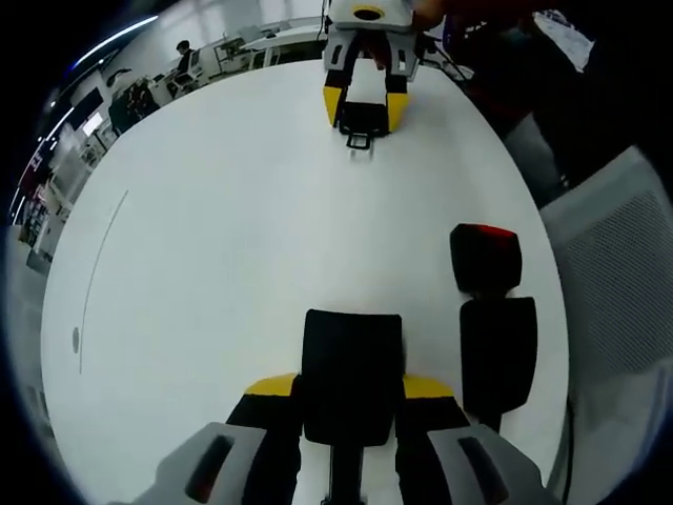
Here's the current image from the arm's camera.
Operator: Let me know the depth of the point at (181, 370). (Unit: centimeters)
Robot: 12.6
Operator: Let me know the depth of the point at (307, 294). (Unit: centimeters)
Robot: 14.8
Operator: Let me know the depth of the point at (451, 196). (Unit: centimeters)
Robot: 17.8
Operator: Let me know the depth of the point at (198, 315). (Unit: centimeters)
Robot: 14.4
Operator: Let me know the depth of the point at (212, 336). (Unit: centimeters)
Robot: 13.7
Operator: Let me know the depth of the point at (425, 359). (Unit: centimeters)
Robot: 12.9
